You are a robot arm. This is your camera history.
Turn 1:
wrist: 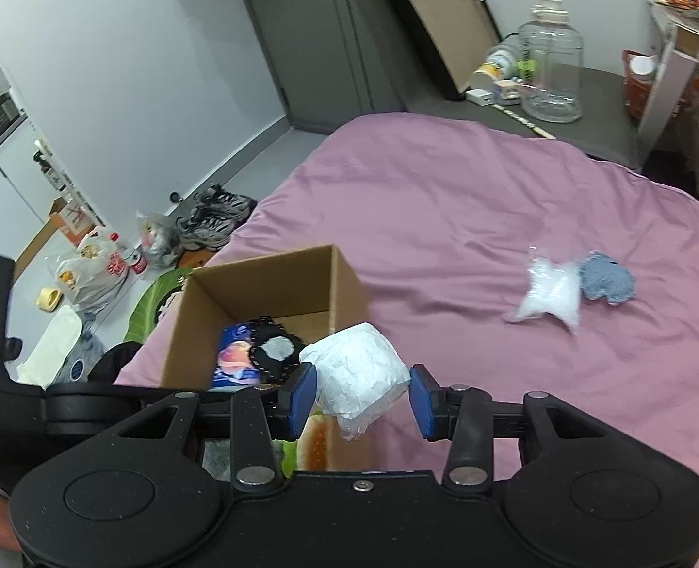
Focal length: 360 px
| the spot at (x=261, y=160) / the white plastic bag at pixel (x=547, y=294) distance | 55.9 inches. |
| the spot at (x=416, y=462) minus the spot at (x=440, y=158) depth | -7.8 inches. |
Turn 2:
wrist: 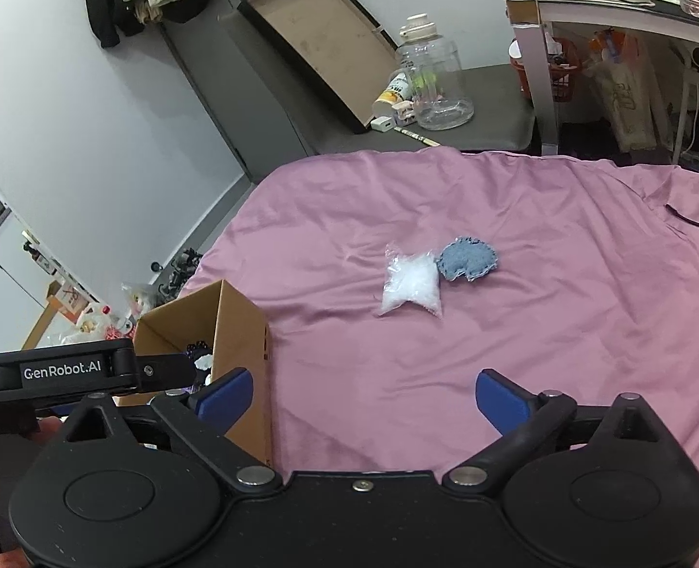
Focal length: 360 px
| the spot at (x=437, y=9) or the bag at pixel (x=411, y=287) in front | The bag at pixel (x=411, y=287). |
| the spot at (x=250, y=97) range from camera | 50.4 inches. |
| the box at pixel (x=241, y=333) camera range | 14.2 inches. |
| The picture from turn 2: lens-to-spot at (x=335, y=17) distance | 29.1 inches. |
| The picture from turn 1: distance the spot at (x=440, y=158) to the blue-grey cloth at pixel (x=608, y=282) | 10.7 inches. |
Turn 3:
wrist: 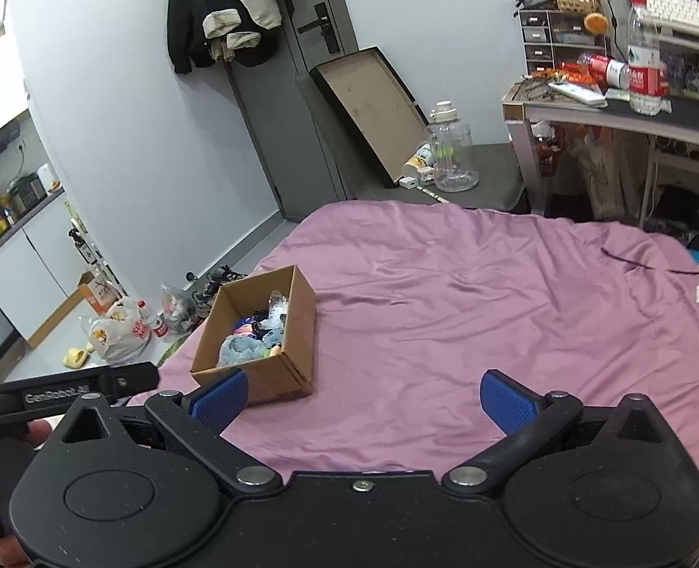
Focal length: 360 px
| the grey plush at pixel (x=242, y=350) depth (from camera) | 20.1 inches. |
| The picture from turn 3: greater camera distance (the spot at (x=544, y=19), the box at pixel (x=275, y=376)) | The spot at (x=544, y=19). |
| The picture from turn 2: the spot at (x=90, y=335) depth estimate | 46.5 inches. |
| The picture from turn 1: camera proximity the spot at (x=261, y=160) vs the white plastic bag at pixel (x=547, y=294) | The white plastic bag at pixel (x=547, y=294). |
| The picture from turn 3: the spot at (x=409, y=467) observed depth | 13.8 inches. |
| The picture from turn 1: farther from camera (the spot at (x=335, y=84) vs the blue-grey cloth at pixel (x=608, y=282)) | The spot at (x=335, y=84). |
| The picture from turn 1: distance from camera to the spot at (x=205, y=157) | 52.1 inches. |
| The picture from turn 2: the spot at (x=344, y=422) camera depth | 12.4 inches. |
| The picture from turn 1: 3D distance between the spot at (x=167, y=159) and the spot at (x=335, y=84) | 27.7 inches. |
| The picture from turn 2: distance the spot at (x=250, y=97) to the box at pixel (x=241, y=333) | 49.3 inches. |
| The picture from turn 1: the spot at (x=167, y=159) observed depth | 47.2 inches. |
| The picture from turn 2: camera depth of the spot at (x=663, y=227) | 11.4 inches. |
